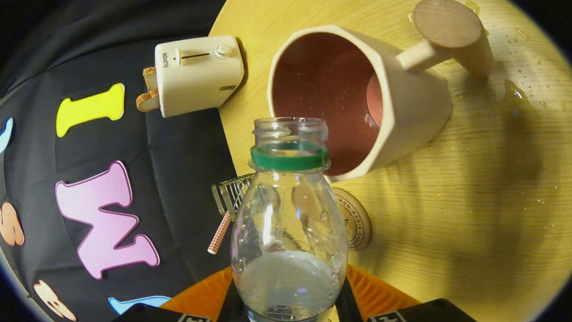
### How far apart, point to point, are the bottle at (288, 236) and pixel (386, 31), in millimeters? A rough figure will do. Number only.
192

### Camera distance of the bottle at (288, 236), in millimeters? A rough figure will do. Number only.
84

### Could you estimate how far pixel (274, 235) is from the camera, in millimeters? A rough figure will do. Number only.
84

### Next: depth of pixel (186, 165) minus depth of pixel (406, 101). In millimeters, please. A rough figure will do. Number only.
514

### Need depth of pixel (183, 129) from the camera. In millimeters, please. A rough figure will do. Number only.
613

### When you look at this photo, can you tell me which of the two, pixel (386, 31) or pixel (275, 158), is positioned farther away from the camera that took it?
pixel (386, 31)

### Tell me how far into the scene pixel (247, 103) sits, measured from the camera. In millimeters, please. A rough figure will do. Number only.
405

